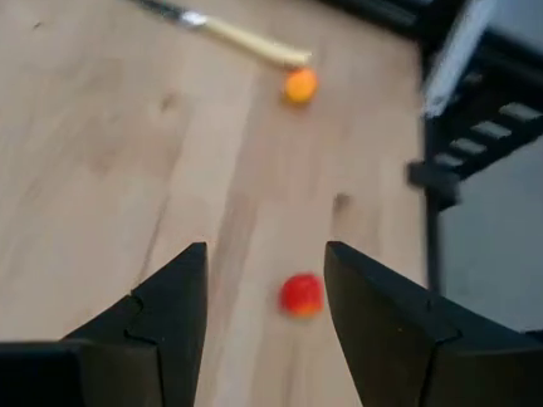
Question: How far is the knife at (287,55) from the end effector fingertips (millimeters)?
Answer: 336 millimeters.

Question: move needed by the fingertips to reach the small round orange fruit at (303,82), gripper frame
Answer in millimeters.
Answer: 60 millimeters right; 16 millimeters up; 292 millimeters forward.

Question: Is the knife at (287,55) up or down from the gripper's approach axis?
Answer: Up.

